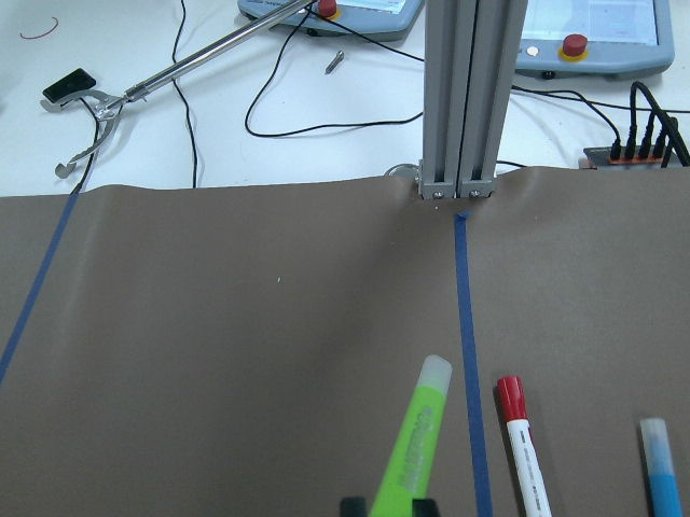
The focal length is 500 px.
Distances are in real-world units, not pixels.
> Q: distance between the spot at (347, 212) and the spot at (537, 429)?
~24.6cm
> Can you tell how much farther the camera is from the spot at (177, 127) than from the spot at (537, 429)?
~37.4cm
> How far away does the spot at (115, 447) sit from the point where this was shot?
~38.5cm
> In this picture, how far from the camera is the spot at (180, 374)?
~41.1cm
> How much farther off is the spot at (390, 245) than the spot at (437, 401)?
~21.0cm
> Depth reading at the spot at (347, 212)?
~47.7cm
